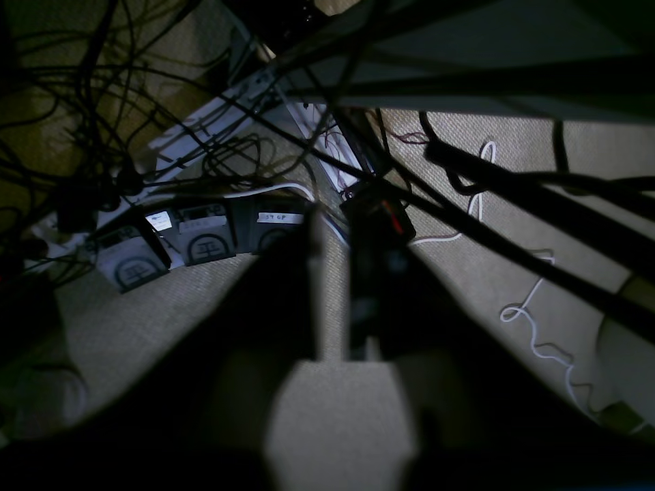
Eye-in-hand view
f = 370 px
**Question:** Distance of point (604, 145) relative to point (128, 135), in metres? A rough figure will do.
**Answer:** My estimate is 1.00 m.

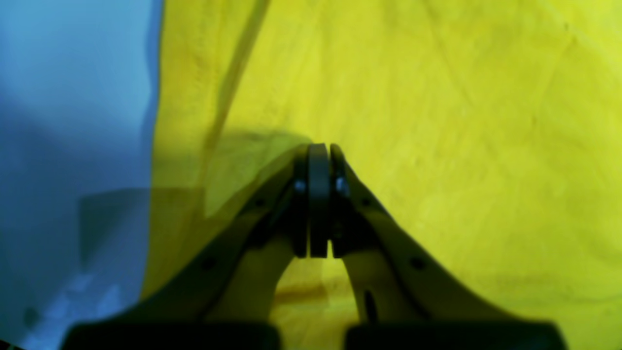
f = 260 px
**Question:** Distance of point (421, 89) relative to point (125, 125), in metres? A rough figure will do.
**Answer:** My estimate is 0.13 m.

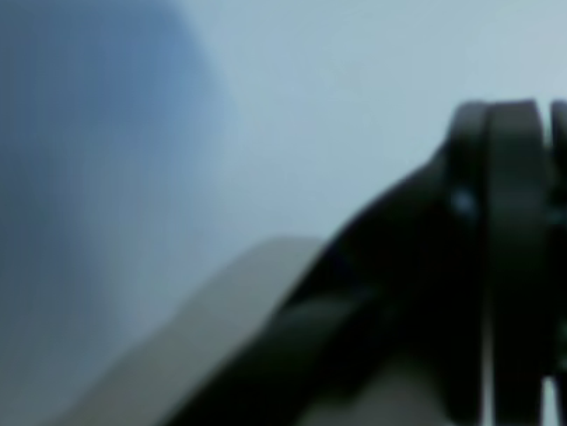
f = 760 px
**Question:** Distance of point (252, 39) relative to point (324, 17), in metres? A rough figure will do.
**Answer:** My estimate is 0.02 m.

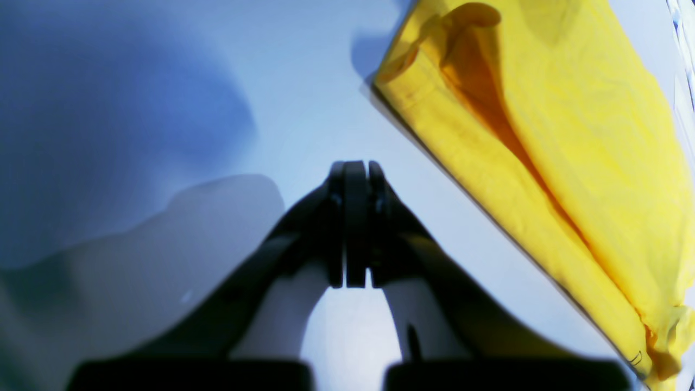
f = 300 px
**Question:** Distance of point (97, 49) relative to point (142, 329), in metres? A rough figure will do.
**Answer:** My estimate is 0.12 m.

